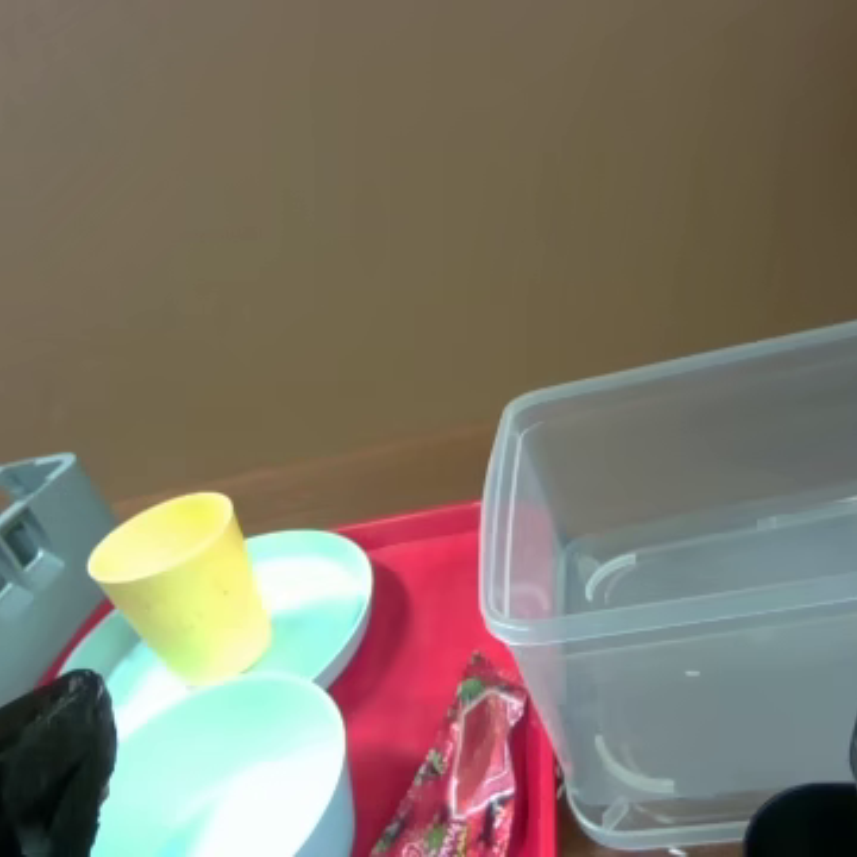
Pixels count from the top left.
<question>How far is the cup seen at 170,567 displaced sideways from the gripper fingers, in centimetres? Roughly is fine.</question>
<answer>15 cm to the left</answer>
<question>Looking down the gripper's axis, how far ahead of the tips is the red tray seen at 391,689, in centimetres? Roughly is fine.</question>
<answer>22 cm</answer>
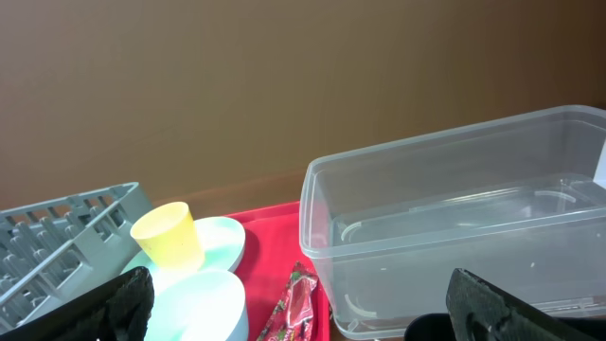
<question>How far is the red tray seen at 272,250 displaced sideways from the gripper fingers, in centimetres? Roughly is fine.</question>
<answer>4 cm to the left</answer>
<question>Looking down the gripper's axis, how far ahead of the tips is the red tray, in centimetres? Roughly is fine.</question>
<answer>26 cm</answer>
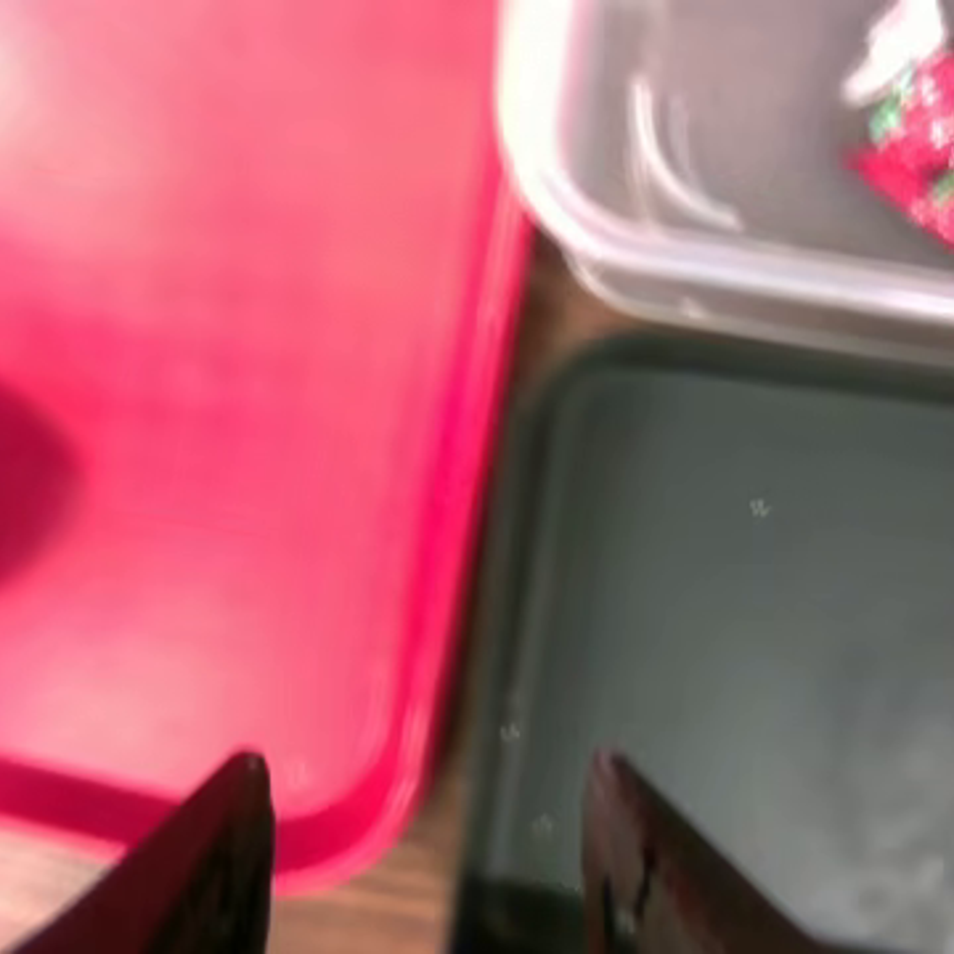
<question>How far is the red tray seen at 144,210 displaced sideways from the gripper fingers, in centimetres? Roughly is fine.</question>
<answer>8 cm to the left</answer>
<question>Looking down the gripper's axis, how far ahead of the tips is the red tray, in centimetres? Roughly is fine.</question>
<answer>17 cm</answer>
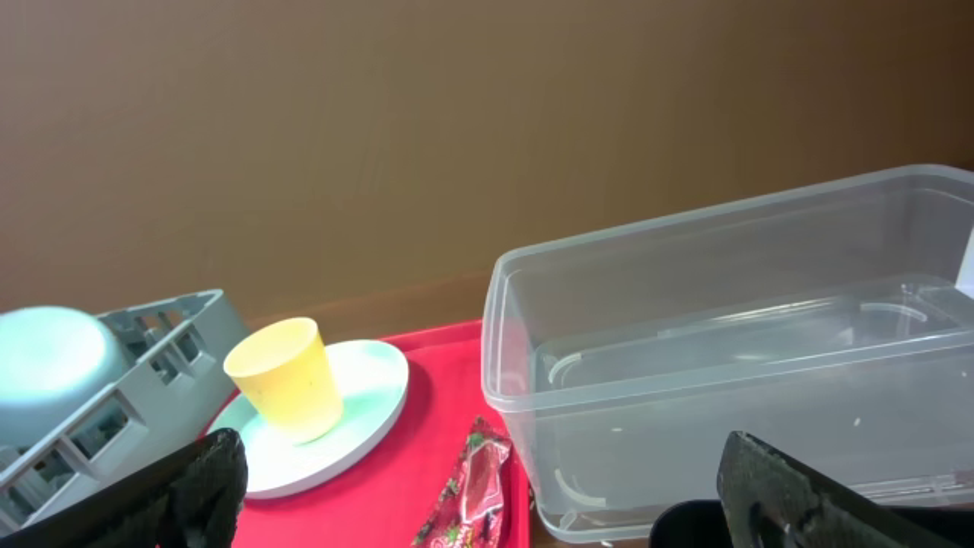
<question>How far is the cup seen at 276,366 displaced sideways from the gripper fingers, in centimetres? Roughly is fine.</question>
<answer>15 cm to the left</answer>
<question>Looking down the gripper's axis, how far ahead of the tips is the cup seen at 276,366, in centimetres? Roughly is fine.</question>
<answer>23 cm</answer>
